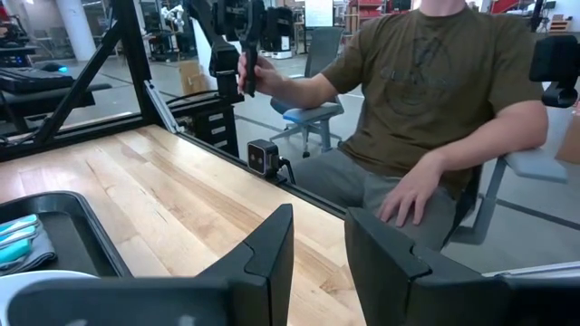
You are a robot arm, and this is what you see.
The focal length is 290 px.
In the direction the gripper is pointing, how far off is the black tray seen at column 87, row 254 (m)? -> Approximately 0.165 metres.
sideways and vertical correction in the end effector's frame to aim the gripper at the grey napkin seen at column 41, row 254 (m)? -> 0.274 metres left, 0.135 metres down.
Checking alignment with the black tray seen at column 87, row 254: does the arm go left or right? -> Left.
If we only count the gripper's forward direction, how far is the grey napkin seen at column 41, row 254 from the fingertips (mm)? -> Approximately 156 millimetres.
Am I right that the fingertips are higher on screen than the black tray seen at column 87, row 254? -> Yes.
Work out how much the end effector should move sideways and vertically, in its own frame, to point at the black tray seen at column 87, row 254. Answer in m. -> 0.233 metres left, 0.143 metres down.
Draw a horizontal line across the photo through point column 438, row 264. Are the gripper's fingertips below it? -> No.
